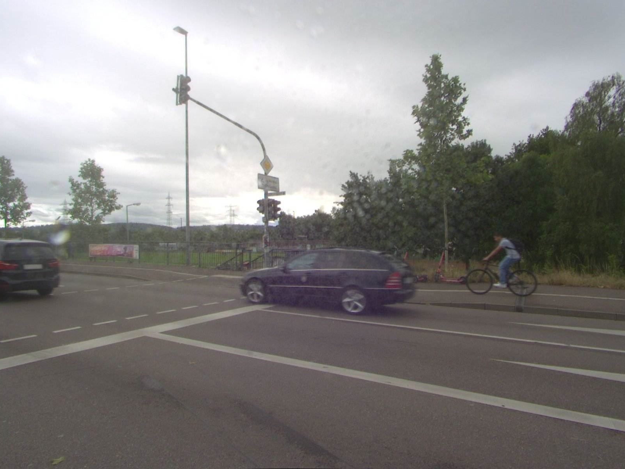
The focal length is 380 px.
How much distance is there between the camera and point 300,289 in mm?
9173

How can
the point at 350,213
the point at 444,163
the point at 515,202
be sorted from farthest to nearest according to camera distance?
the point at 350,213
the point at 515,202
the point at 444,163

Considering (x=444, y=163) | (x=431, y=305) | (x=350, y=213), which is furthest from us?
(x=350, y=213)

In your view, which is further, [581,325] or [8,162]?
[8,162]

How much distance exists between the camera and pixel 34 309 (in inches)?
329

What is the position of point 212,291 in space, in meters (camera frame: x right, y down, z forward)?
(-3.20, 1.75, 12.01)

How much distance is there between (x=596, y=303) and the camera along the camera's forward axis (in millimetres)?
9439

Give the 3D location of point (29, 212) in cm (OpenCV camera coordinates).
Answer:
(-2450, -184, 3183)

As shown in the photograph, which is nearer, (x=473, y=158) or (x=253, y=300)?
(x=253, y=300)

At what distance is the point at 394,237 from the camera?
40.3 meters

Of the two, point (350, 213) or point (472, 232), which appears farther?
point (350, 213)

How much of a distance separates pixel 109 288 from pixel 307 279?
7491 mm

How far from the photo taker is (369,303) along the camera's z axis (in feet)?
27.2

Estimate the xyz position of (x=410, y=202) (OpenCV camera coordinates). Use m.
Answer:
(11.74, -3.65, 46.88)

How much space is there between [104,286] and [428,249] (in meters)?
33.9

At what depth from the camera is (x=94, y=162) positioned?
2634cm

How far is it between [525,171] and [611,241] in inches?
392

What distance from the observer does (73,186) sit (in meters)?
25.0

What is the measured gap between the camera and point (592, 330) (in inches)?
286

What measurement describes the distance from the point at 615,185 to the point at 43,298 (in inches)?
1438

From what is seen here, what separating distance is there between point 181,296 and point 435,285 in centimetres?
825

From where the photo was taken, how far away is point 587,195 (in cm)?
3161

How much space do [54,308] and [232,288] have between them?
219 inches
